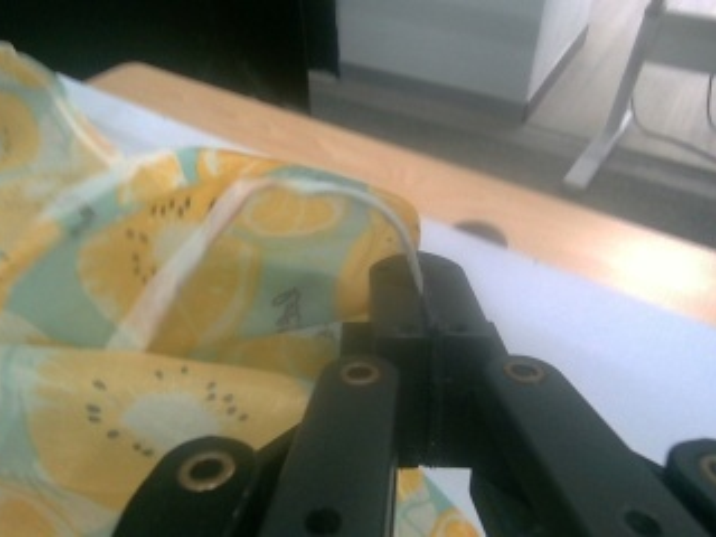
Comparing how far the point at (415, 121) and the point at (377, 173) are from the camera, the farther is the point at (415, 121).
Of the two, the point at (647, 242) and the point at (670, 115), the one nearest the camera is the point at (647, 242).
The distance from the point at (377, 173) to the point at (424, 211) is 6.9 cm.
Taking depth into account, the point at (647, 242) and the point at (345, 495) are 40.1 cm apart.
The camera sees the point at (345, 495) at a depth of 5.1 cm.
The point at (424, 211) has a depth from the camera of 41.9 cm.
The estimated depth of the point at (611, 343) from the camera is 29.6 cm.
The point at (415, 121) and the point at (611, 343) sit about 151.0 cm from each other.
